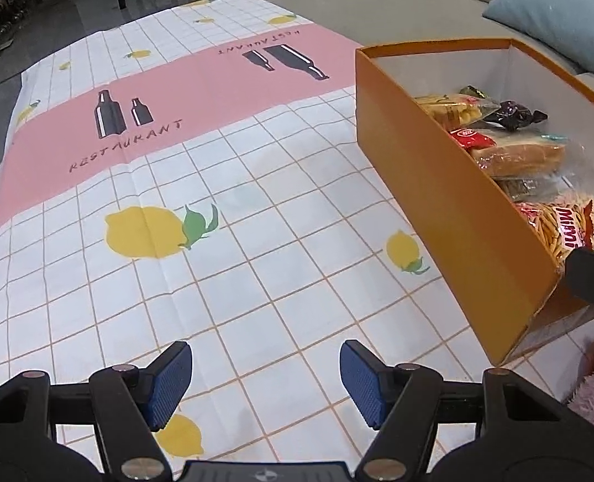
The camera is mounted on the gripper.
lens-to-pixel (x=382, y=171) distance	399 mm.
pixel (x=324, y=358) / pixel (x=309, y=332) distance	24 mm.
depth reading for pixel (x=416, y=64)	394 mm.
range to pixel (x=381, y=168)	397 mm.
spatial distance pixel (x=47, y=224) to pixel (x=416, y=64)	441 mm.
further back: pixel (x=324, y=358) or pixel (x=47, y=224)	Pixel (x=47, y=224).
